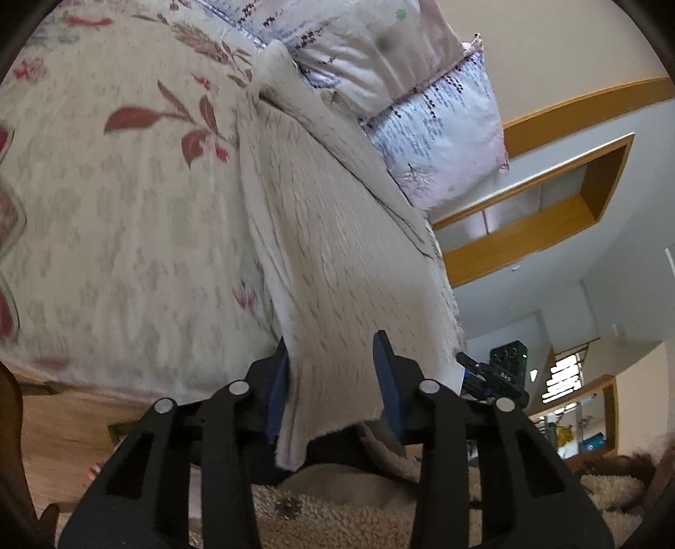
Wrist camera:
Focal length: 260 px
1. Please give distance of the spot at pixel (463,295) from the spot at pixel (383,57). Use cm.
233.4 cm.
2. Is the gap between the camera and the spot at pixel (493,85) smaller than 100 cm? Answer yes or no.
Yes.
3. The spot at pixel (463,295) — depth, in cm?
227.0 cm.
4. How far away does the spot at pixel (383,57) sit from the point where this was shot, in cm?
31.1 cm.
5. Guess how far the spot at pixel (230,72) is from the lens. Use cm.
16.8 cm.
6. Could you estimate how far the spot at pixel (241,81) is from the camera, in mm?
180 mm.
